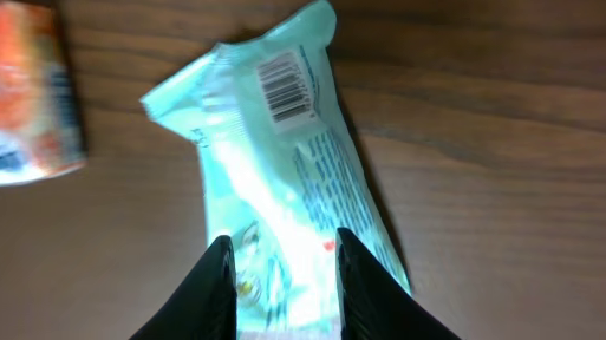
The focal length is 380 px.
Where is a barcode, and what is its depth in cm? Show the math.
Pixel: (281, 76)
Opposite edges: (274, 59), (297, 123)
Size in the image = sqrt((297 - 274)**2 + (123 - 59)**2) = 68 px
Real size ~ 2.7 cm
Depth = focal length * real size / size in the image = 380 * 2.7 / 68 = 15.1 cm
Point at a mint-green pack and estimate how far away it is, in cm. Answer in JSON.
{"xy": [247, 103], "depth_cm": 14.6}
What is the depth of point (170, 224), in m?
0.174
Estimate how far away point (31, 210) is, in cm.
18.5
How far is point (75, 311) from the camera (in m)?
0.186
